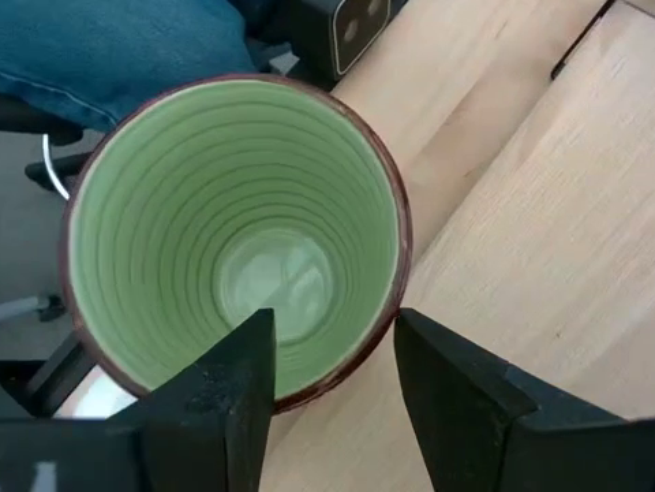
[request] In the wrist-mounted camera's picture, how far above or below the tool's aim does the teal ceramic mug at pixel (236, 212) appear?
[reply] up by 15 millimetres
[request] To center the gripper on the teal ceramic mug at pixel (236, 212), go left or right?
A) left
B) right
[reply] A)
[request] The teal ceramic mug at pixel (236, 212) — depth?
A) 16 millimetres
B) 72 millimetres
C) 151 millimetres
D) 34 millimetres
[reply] C)
